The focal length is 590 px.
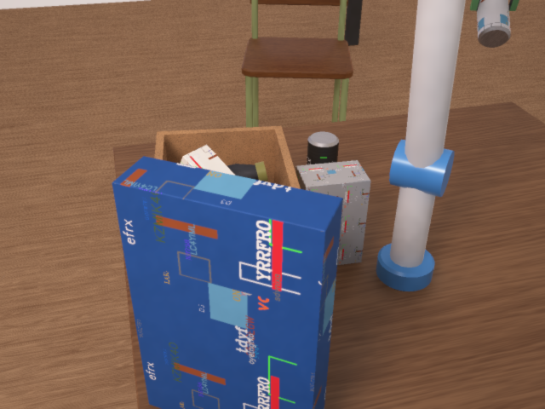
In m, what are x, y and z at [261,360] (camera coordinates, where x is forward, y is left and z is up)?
(0.584, 0.011, -0.155)

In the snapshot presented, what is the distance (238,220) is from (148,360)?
249 millimetres

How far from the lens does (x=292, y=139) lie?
1.284 metres

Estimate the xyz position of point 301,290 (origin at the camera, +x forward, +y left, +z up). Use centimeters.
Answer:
(51.4, -2.5, -7.5)

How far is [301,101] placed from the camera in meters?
3.157

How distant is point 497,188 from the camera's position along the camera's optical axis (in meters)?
1.120

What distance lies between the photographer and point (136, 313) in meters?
0.619

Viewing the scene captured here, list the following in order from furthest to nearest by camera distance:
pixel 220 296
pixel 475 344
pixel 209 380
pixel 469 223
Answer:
pixel 469 223, pixel 475 344, pixel 209 380, pixel 220 296

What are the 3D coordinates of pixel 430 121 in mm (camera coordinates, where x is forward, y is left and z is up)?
(716, -193, 101)

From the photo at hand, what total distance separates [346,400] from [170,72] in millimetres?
3047

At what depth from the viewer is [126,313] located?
1.810 metres

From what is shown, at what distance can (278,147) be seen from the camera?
916 mm

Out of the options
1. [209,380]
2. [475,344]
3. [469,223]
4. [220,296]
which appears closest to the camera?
[220,296]

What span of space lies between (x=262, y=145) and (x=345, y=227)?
195 millimetres

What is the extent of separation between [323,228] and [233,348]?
189mm

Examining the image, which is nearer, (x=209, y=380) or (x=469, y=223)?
(x=209, y=380)

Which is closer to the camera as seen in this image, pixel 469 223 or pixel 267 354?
pixel 267 354

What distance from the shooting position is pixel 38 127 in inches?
113.16

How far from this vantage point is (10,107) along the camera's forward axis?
3062mm

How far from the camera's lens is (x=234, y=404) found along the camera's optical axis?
25.17 inches

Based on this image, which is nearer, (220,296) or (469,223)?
(220,296)

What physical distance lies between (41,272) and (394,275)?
146.8cm

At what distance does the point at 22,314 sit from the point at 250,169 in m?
1.269
